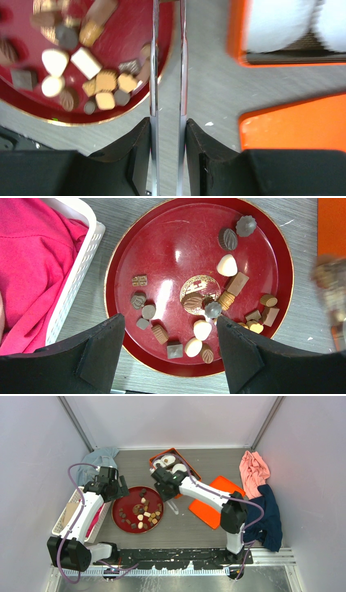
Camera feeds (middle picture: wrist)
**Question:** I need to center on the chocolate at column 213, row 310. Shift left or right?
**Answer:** right

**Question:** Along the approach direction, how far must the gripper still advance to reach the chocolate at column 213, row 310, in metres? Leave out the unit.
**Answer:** 0.085

